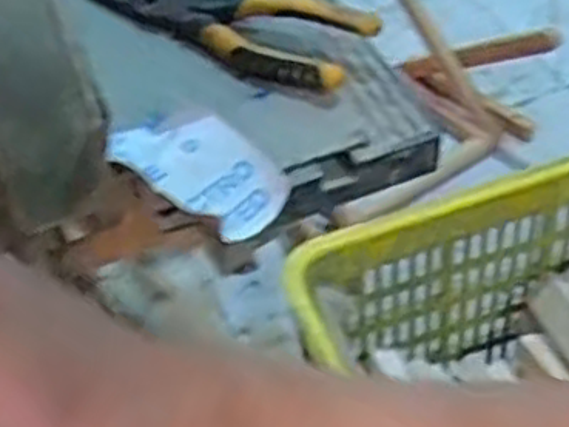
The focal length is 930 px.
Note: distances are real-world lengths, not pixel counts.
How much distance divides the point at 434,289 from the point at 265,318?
28.8 cm

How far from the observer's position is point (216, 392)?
0.255 meters

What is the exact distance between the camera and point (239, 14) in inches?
22.25

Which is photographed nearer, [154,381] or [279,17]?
[154,381]

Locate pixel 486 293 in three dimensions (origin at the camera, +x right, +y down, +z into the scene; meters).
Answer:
(0.189, 0.075, 0.874)

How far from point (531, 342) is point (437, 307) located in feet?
0.292

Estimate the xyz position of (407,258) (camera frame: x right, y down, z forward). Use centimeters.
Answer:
(10.5, 3.9, 80.1)

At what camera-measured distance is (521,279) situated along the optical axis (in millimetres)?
870

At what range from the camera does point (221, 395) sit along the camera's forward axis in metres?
0.256

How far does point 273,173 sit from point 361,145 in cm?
5.5

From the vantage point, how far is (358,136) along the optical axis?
1.654 feet

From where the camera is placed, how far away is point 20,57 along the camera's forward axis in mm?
482

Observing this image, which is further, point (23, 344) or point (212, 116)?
point (212, 116)

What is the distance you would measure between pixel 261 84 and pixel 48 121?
0.393 ft

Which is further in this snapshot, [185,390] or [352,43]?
[352,43]

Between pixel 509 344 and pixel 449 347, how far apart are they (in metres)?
0.058

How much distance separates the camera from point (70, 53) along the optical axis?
0.494m

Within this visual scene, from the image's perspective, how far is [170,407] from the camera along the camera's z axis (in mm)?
249

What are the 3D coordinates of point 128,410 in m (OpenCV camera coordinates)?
(-0.041, 0.052, 0.244)

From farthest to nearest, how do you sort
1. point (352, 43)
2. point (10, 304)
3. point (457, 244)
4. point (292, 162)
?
point (457, 244) → point (352, 43) → point (292, 162) → point (10, 304)

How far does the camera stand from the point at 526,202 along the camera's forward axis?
79.7 cm

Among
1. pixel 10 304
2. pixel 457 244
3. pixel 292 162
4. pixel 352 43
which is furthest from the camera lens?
pixel 457 244

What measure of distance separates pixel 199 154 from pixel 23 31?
0.353ft
